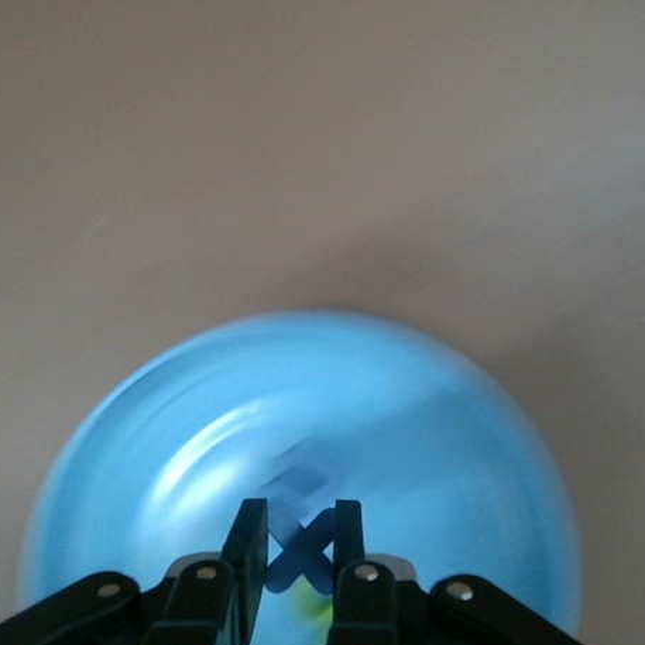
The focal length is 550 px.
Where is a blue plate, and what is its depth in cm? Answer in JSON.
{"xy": [359, 405], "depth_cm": 21.5}
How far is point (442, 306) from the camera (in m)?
0.227
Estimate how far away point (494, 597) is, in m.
0.107
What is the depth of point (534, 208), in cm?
22.9
